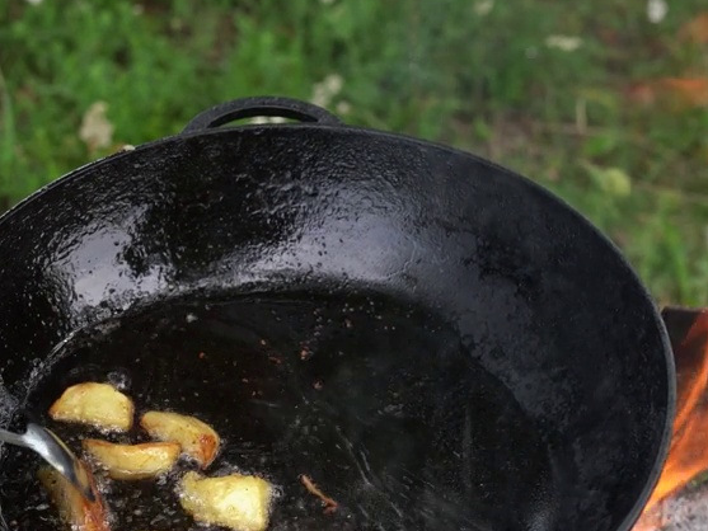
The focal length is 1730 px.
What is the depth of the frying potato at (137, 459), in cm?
100.9
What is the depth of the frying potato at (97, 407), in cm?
104.0
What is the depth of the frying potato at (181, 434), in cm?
102.9
